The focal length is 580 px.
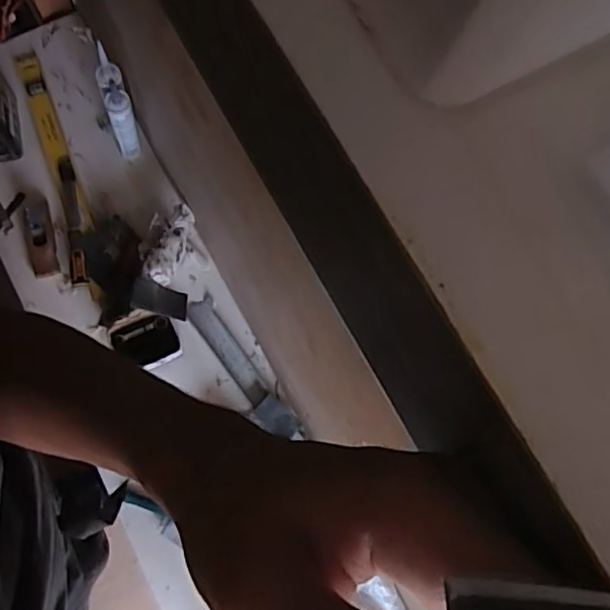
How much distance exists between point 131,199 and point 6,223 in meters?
0.274

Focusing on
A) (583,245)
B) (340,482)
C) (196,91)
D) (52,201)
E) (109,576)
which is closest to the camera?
(583,245)

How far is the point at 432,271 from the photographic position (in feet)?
0.467

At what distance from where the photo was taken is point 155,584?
106.3cm

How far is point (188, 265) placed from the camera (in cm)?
118.2

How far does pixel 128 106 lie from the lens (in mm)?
1018

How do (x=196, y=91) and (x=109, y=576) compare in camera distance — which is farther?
(x=109, y=576)

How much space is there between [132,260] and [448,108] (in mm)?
1059

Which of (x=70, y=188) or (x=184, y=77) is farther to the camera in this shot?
(x=70, y=188)

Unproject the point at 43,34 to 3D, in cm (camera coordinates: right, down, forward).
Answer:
(-60.1, -62.7, 122.1)

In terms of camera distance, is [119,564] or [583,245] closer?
[583,245]

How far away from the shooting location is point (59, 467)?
1.129 metres

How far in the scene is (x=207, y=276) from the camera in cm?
118.9

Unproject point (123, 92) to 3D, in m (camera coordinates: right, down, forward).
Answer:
(-0.335, -0.393, 1.005)

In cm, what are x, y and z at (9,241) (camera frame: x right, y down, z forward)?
(-62.2, -13.4, 112.7)

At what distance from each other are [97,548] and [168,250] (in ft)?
1.732

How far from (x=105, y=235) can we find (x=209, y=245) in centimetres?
26.1

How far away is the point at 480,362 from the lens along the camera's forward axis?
140 mm

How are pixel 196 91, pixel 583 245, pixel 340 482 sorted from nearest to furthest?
pixel 583 245, pixel 340 482, pixel 196 91

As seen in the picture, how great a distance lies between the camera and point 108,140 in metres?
1.228

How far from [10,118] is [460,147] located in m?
1.186

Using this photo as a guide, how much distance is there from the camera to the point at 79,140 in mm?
1224

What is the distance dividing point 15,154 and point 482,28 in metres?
1.230
